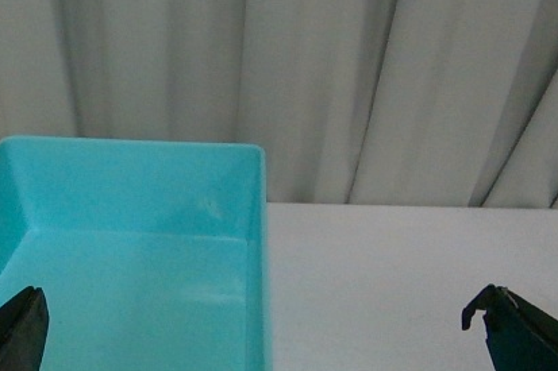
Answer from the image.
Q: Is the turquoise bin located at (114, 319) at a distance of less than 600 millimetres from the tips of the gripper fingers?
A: yes
